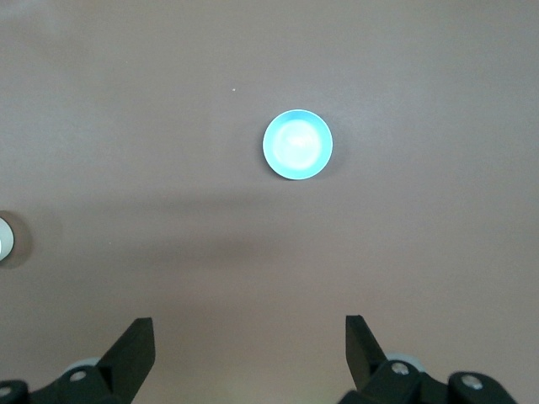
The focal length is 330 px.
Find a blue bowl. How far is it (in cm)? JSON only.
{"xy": [298, 140], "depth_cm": 59.4}
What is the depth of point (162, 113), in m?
0.602
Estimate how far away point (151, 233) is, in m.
0.639
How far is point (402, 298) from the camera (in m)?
0.638
